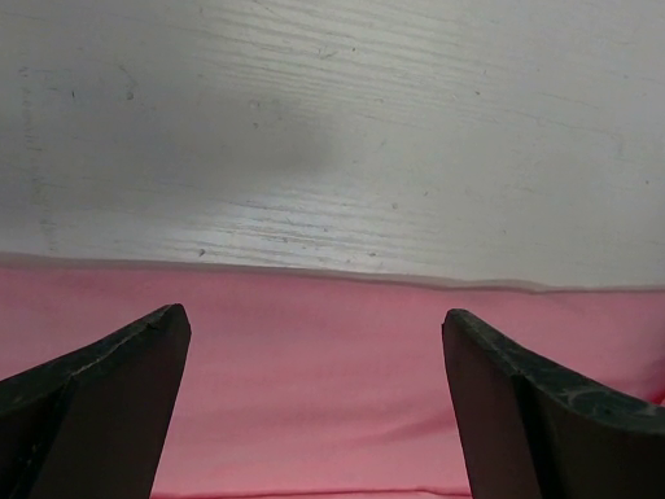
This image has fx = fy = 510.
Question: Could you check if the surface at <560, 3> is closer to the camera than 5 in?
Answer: no

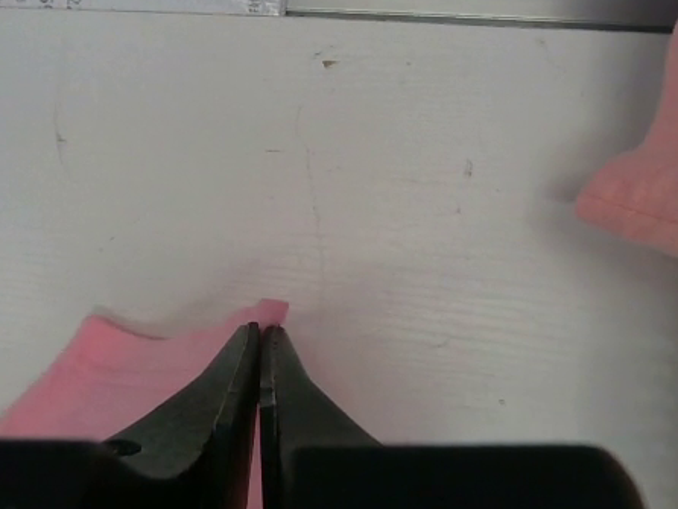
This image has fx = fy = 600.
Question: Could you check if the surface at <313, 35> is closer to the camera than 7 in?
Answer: no

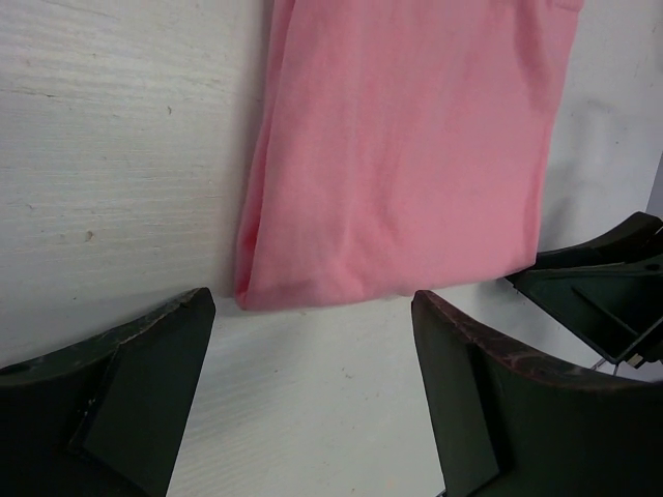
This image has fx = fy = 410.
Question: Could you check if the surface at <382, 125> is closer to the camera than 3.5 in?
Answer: no

